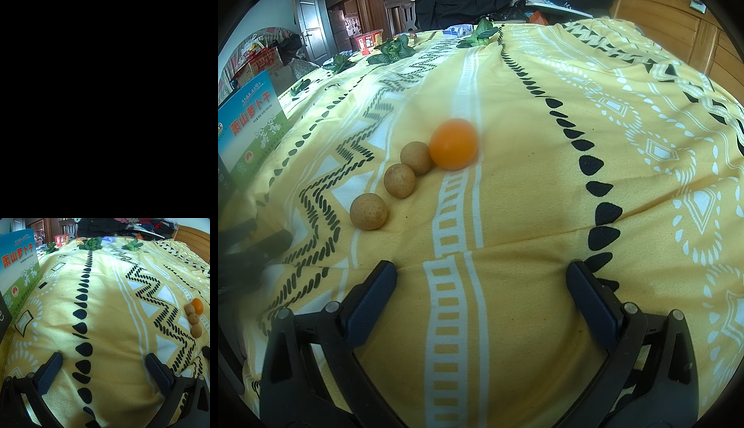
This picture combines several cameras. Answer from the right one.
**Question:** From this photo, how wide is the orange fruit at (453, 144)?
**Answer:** 3.4 cm.

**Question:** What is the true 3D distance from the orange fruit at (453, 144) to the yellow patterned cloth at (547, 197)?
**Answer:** 6.6 cm.

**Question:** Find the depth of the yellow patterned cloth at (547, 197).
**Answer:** 10.3 cm.

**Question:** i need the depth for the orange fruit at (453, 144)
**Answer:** 12.3 cm.

